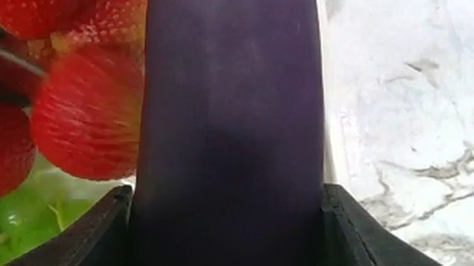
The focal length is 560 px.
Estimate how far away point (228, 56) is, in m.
0.108
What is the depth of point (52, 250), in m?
0.099
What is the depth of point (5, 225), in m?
0.204
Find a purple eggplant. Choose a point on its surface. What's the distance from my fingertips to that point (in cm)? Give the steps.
Where the fingertips would meet: pixel (233, 199), depth ~ 14.9 cm
Purple eggplant: pixel (226, 203), depth ~ 11.3 cm
Ahead = object depth - fingertip depth = 11.3 - 14.9 = -3.6 cm
Right of the fingertips ~ 0.0 cm
Down from the fingertips ~ -0.4 cm
Total distance = sqrt(ahead**2 + right**2 + down**2) = sqrt((-3.6)**2 + 0.0**2 + (-0.4)**2) = 3.6 cm
